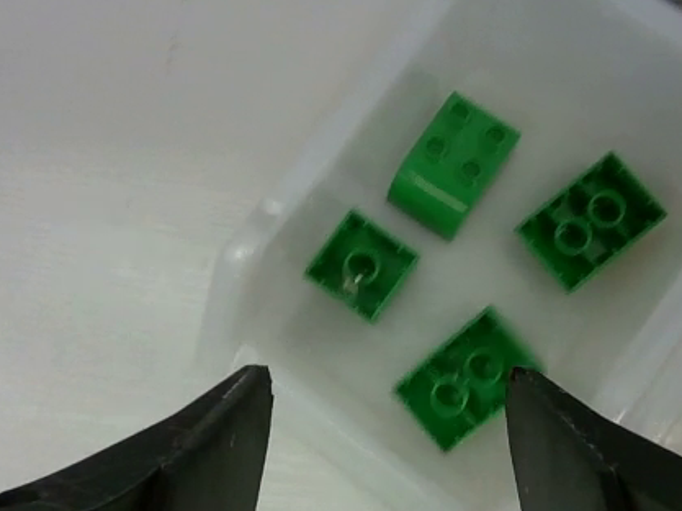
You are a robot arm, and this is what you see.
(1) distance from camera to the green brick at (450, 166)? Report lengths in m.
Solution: I'd say 0.241 m.
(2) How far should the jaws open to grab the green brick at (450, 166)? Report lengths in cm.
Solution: Maybe 3.0 cm.
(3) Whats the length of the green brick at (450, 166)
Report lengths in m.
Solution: That's around 0.047 m.
